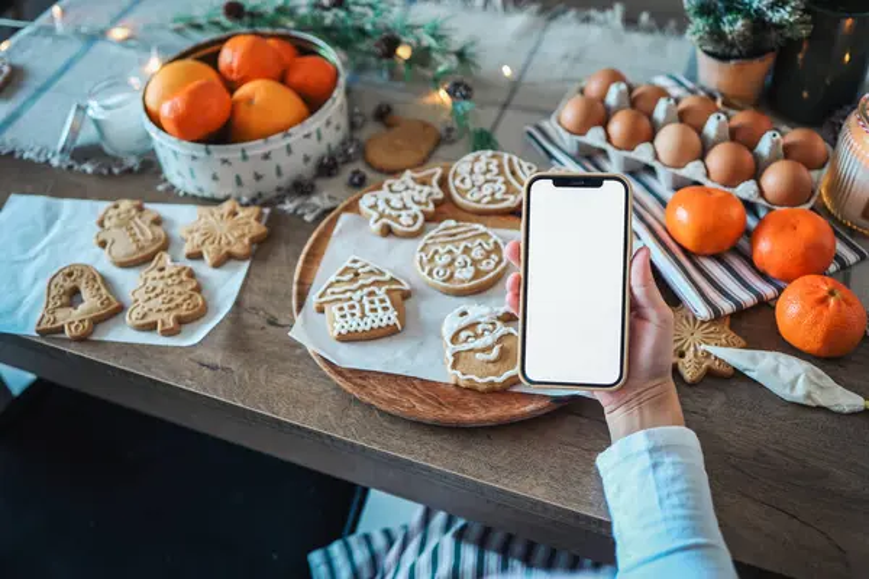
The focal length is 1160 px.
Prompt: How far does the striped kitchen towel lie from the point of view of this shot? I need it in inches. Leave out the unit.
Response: 39.2

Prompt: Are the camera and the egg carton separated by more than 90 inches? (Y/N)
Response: N

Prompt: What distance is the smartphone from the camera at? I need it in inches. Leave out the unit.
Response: 34.2

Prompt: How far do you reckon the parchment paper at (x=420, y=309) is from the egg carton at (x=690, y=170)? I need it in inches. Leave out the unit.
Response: 10.8

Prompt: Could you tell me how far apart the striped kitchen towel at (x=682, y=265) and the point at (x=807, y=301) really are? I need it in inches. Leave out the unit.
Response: 4.4

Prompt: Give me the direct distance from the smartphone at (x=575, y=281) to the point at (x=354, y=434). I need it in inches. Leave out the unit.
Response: 8.6

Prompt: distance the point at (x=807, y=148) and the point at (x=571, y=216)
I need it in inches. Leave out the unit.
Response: 11.5

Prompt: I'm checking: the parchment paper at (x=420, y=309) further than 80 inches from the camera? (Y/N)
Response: N

